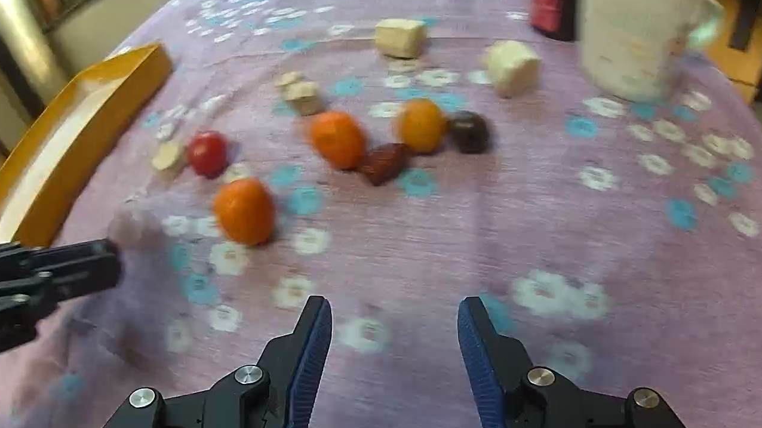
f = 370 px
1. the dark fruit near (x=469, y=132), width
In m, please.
0.025 m
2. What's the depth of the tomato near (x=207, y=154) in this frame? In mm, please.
225 mm
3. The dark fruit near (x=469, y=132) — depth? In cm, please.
20.1 cm
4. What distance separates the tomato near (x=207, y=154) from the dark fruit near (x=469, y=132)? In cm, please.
17.0 cm
